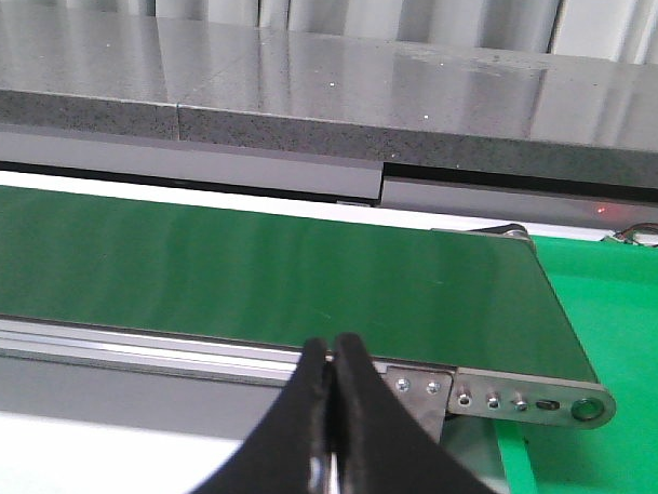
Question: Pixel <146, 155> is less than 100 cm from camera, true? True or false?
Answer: True.

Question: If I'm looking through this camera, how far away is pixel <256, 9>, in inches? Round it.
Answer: 42 in.

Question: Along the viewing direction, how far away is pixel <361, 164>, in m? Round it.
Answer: 0.58 m.

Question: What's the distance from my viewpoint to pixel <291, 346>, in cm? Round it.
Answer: 28 cm.

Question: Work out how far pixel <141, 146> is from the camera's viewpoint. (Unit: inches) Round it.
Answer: 23 in.

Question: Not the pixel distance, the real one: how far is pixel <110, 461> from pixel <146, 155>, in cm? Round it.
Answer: 38 cm.

